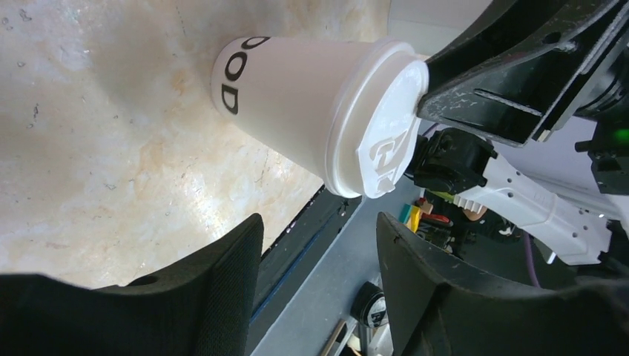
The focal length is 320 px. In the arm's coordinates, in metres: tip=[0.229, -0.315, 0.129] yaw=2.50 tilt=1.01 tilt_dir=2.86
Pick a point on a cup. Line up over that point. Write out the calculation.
Cup: pixel (320, 96)
Spot straight below the gripper: (168, 152)
Gap right in the image: about 0.025 m
Gap up in the image: about 0.048 m
Image right, in the arm's axes = (cos(yaw), sin(yaw)) = (cos(2.50), sin(2.50)) = (-0.801, 0.598)
Image up, in the arm's axes = (-sin(yaw), cos(yaw)) = (-0.598, -0.801)
Move = gap right * image right + gap up * image up = 0.025 * (-0.801, 0.598) + 0.048 * (-0.598, -0.801) = (-0.049, -0.023) m
New position = tip + move = (0.229, -0.315) + (-0.049, -0.023) = (0.180, -0.338) m
Distance to move = sqrt((-0.049)^2 + (-0.023)^2) = 0.054 m
Already lined up (within 0.02 m)? 0.054 >= 0.02, so no
